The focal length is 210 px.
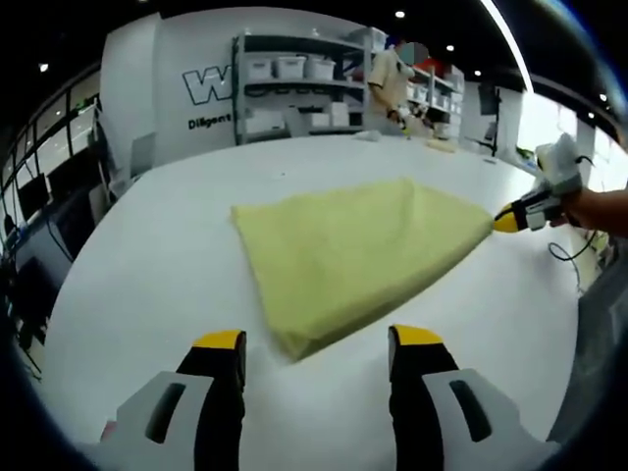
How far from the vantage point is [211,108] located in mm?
1860

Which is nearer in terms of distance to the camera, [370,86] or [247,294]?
[247,294]

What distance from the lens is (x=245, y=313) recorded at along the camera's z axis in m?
0.154

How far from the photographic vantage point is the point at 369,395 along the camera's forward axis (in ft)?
0.322

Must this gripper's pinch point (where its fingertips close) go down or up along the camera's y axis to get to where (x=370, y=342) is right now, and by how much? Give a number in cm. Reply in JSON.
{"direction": "down", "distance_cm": 2.7}

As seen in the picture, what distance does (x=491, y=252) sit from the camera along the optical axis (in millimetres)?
208

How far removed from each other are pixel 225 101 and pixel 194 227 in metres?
2.437

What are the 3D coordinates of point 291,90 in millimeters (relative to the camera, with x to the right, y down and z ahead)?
(-346, -1866, 2223)

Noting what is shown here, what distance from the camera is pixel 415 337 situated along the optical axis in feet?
0.282

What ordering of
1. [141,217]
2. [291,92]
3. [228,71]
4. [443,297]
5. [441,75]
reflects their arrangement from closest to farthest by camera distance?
1. [443,297]
2. [141,217]
3. [228,71]
4. [291,92]
5. [441,75]

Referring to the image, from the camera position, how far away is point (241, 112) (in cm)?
158.8

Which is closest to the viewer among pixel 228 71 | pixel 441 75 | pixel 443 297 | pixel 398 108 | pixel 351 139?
pixel 443 297

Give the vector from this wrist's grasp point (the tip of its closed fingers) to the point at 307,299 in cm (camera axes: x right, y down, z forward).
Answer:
(-0.6, 0.0, 3.2)

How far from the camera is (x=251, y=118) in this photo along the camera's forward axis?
1760 mm

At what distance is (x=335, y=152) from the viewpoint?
2.130 feet

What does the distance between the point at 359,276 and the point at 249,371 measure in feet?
0.392

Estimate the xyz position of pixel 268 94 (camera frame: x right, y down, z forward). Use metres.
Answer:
(-0.623, -1.737, 2.112)

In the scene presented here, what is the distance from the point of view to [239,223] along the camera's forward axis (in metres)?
0.258

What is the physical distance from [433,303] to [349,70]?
10.884ft

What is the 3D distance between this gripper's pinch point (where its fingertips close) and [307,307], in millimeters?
25

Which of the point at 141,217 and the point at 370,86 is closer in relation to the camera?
the point at 141,217

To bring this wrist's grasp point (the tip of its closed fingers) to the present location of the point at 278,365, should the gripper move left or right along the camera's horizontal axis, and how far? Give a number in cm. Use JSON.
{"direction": "left", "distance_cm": 2.5}

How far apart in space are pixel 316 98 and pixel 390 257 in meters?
2.936

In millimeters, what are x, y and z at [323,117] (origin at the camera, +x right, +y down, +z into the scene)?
(55, -1357, 2141)

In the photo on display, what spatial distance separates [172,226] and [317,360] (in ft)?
0.947

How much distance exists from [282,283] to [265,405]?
10.3cm

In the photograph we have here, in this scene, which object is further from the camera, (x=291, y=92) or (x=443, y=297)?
(x=291, y=92)
